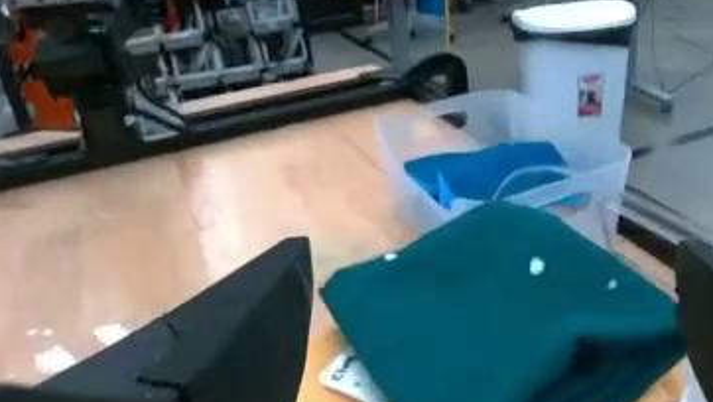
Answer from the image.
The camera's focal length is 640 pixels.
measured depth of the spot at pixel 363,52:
4.36 meters
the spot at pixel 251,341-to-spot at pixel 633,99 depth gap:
2.95 meters
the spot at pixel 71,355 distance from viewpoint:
0.46 meters
